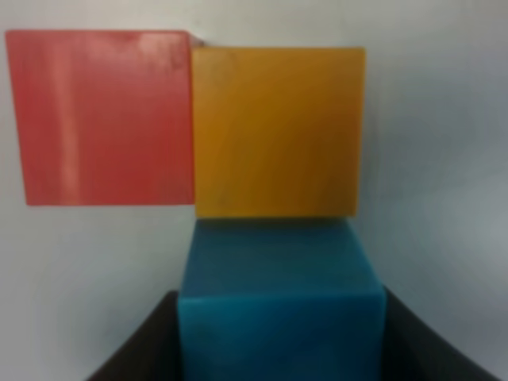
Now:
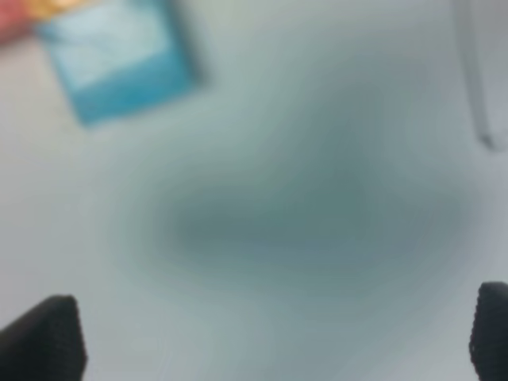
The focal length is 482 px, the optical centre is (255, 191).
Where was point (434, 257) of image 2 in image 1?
out of view
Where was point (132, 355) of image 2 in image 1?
out of view
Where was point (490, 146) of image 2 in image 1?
out of view
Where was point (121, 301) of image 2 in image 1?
out of view
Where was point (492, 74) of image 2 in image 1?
out of view
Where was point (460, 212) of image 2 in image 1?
out of view
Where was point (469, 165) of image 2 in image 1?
out of view
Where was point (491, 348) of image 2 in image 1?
on the gripper
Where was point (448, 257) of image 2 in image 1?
out of view
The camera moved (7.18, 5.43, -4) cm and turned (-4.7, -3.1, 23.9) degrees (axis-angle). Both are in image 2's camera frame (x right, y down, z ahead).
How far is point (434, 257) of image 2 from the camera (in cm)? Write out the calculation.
In image 1: out of view, so can't triangulate
Depth ≈ 24.5 cm
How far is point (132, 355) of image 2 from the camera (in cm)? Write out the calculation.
In image 1: out of view, so can't triangulate
Depth ≈ 24.2 cm
